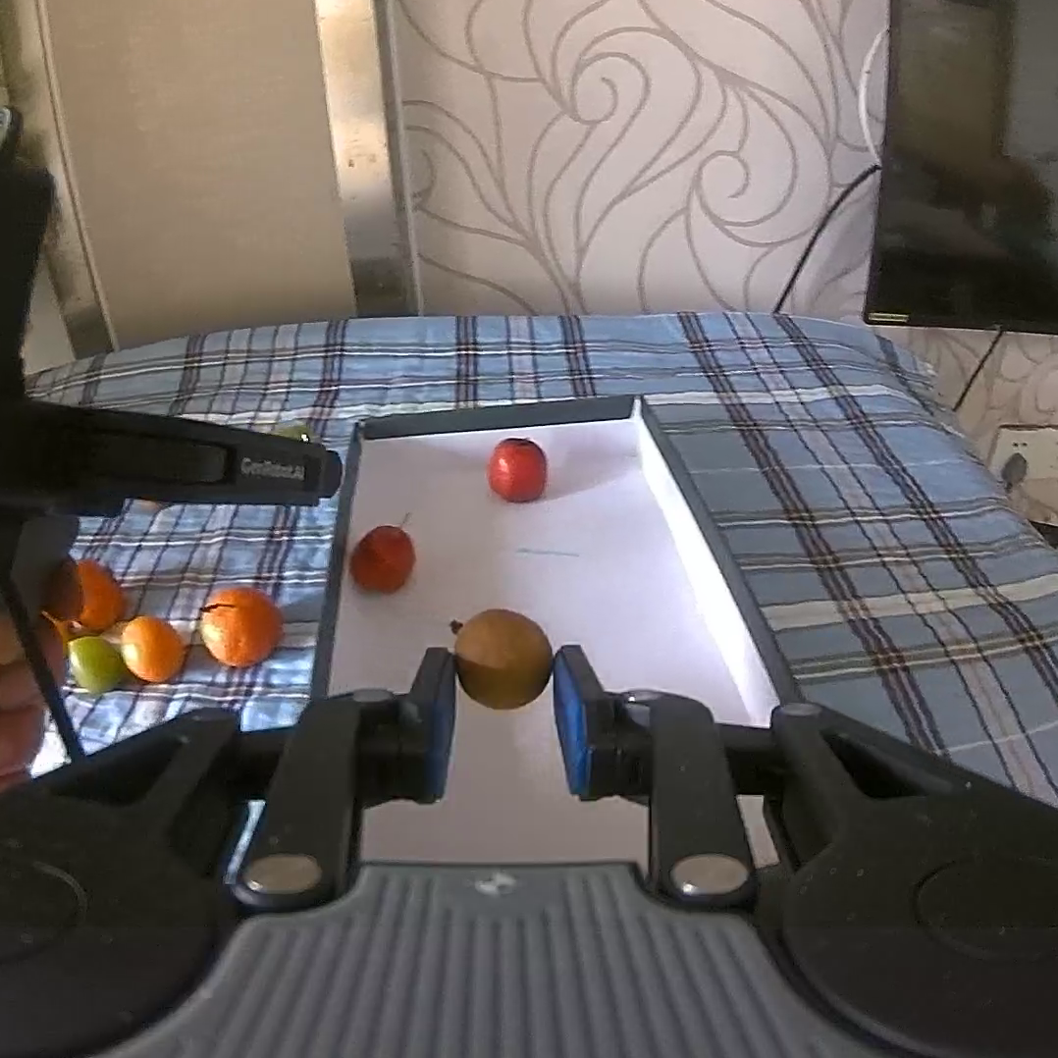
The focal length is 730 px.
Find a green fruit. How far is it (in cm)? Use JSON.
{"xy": [96, 661], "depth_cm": 30.1}
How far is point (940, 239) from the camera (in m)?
0.586
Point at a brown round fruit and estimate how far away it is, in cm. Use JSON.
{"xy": [500, 652], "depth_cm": 13.4}
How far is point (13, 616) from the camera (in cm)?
12.8
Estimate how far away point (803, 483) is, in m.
0.414
